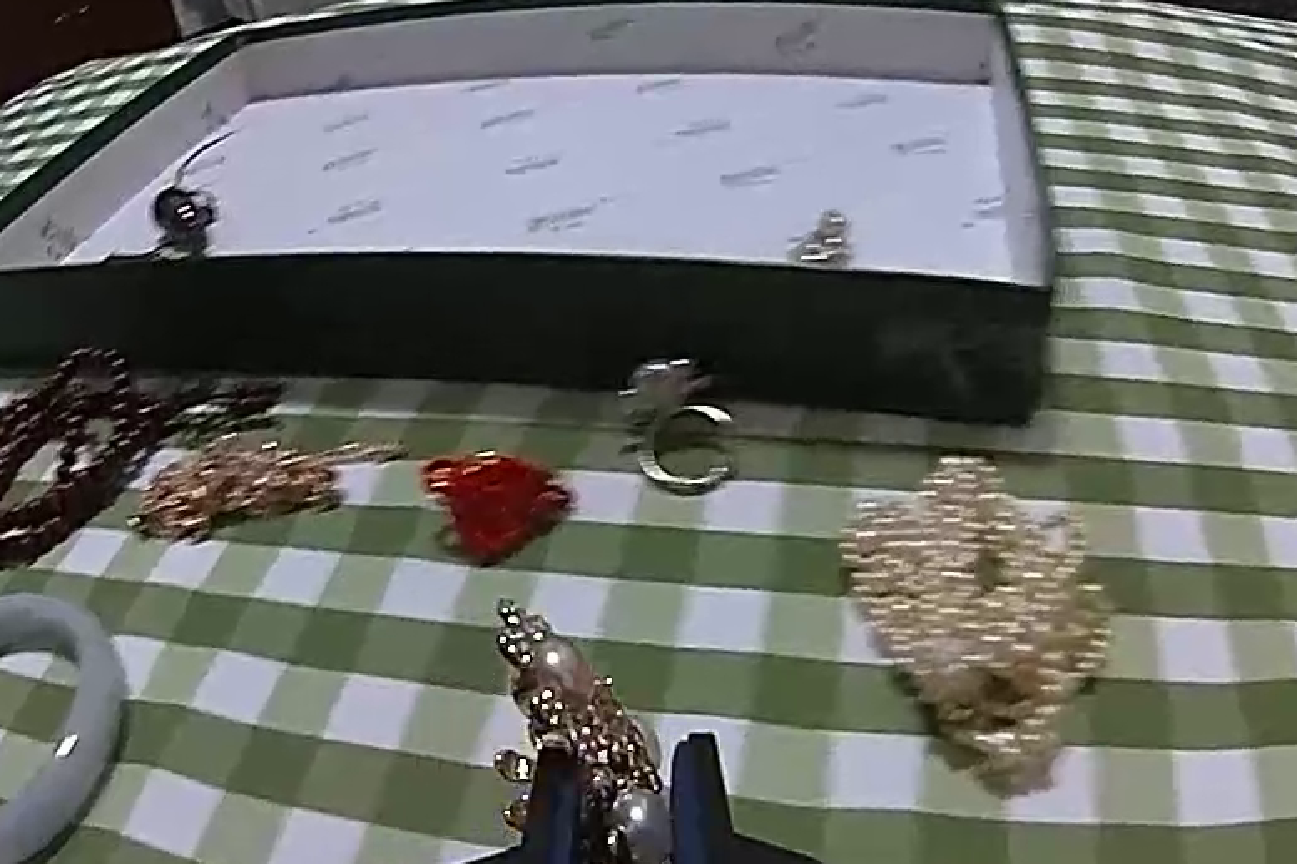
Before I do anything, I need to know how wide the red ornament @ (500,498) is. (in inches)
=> 0.8 in
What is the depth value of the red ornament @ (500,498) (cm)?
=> 19.6 cm, roughly.
